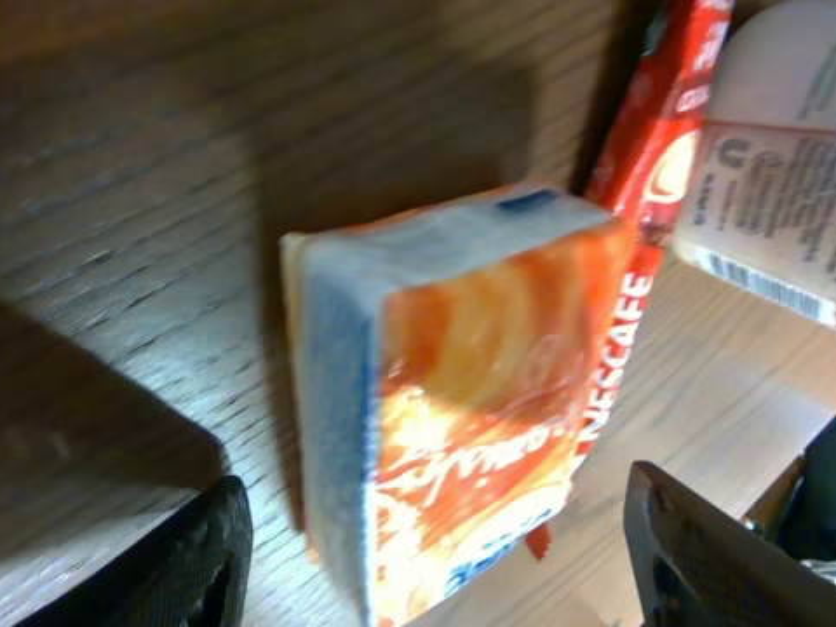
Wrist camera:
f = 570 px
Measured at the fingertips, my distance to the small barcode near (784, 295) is 9.1 centimetres.
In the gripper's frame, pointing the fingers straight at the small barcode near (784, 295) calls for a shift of 7.7 centimetres to the right and 2.4 centimetres up.
